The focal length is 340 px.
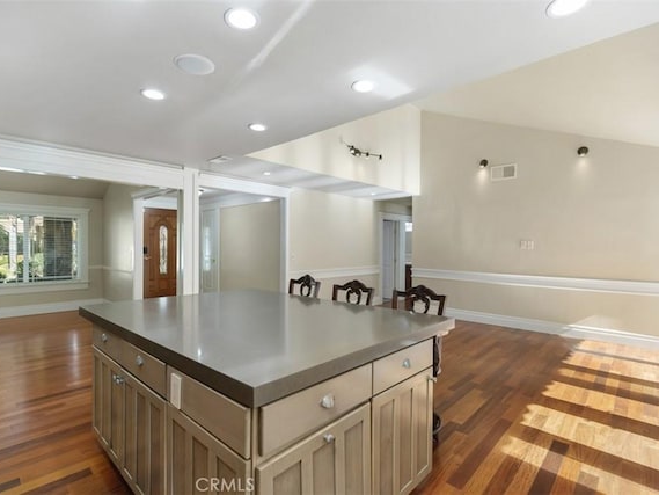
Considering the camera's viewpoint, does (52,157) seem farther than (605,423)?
Yes

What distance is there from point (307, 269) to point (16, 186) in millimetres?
5262

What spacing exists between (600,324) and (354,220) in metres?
4.12

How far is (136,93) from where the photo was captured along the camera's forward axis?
2.25 m

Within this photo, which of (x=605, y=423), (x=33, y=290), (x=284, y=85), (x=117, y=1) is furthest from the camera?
(x=33, y=290)

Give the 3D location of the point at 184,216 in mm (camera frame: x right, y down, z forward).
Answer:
(-1887, -406, 4336)

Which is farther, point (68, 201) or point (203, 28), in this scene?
point (68, 201)

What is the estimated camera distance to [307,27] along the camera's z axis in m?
1.57

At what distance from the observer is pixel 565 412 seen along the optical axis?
2.71 meters

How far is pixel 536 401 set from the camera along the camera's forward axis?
2.88 m

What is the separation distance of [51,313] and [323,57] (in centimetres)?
710

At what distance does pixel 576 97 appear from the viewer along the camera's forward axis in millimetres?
4019

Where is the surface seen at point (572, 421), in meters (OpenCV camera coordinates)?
(1.78, 1.27, 2.57)

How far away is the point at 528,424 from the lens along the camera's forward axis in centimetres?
250

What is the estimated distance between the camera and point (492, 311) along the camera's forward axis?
18.7ft

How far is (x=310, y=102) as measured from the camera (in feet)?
7.90

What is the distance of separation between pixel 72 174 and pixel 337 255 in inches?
168

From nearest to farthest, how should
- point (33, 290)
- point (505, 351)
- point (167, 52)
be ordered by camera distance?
point (167, 52), point (505, 351), point (33, 290)

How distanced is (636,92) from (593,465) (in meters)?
3.46

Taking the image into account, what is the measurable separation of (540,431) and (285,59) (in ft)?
9.54

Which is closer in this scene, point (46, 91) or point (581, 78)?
point (46, 91)

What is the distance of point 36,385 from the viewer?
2.96 m

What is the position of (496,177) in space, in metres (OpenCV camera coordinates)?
(2.68, -1.12, 5.62)
